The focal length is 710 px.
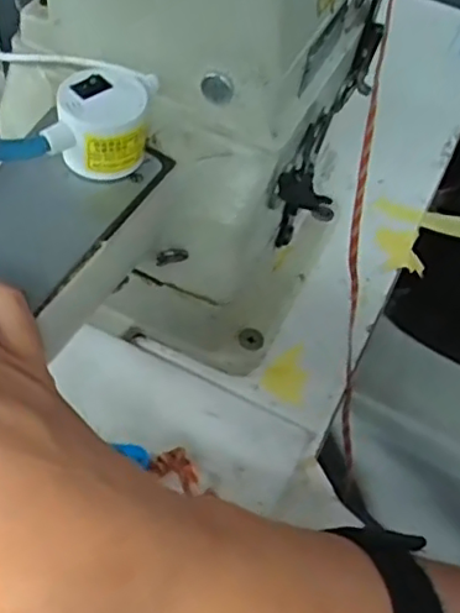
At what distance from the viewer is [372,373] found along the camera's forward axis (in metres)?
0.653

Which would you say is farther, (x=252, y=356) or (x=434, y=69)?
(x=434, y=69)

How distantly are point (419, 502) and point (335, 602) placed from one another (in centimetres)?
55.9

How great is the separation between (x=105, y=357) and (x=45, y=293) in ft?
0.426

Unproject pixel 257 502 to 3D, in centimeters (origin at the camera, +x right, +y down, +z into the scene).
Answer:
(1.4, 10.0, 36.4)

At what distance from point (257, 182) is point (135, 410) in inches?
5.45

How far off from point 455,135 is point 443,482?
331mm

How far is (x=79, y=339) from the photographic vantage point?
39.5 centimetres

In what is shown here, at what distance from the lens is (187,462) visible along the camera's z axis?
360 millimetres

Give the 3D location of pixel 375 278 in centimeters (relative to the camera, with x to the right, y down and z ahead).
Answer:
(9.8, -1.9, 48.7)

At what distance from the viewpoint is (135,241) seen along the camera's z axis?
0.302 m

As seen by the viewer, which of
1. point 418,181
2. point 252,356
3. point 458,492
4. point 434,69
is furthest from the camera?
point 458,492

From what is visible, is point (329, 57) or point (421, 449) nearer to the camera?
point (329, 57)

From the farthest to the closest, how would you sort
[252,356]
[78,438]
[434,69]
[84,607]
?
[434,69], [252,356], [78,438], [84,607]

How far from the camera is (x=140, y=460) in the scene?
1.183 feet

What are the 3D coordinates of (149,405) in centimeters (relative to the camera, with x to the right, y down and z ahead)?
(-4.4, 5.4, 37.9)

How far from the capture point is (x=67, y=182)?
29.3cm

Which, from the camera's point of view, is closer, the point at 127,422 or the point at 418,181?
the point at 127,422

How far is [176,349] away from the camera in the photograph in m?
0.440

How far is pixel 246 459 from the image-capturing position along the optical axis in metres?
0.377

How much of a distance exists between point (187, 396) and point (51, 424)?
7.69 inches

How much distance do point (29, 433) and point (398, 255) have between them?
0.364 meters

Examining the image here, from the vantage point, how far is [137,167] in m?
0.303
